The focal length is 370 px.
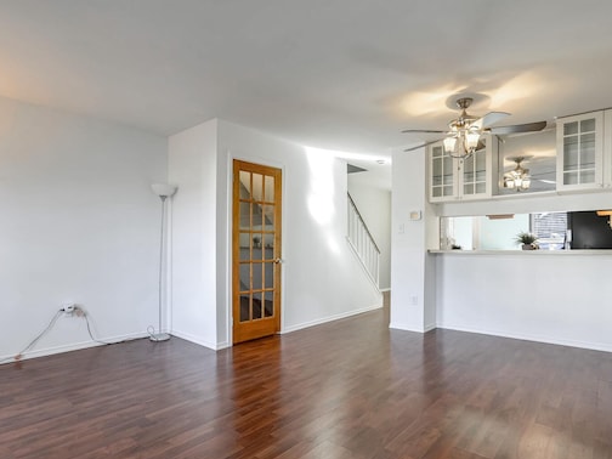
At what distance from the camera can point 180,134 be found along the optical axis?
471 centimetres

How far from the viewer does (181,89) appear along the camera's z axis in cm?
336

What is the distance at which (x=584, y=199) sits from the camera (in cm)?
417

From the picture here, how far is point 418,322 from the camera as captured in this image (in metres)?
4.87

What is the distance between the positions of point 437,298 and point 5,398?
4.79 metres

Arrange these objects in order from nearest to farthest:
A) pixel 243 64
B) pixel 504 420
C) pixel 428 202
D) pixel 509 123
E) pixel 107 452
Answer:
1. pixel 107 452
2. pixel 504 420
3. pixel 243 64
4. pixel 509 123
5. pixel 428 202

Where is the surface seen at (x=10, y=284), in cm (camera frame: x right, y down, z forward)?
(-293, 55, 359)

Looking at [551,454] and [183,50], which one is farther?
[183,50]

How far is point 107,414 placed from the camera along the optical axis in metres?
2.49

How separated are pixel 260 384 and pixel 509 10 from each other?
10.3 feet

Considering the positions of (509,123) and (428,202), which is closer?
(509,123)

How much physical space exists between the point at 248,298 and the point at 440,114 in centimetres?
300

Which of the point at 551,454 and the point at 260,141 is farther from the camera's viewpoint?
the point at 260,141

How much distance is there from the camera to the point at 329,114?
3.97 meters

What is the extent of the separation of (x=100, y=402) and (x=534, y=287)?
469 centimetres

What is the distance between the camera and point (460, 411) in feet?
8.43

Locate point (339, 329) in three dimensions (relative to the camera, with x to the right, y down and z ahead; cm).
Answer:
(46, 137, 500)

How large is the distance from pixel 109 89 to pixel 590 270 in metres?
5.32

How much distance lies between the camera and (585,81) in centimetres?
315

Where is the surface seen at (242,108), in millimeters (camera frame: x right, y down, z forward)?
(-660, -1244, 3828)

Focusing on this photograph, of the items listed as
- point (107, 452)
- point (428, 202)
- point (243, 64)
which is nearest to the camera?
point (107, 452)

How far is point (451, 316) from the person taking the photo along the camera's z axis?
5.04 metres

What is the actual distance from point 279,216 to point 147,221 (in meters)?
1.68
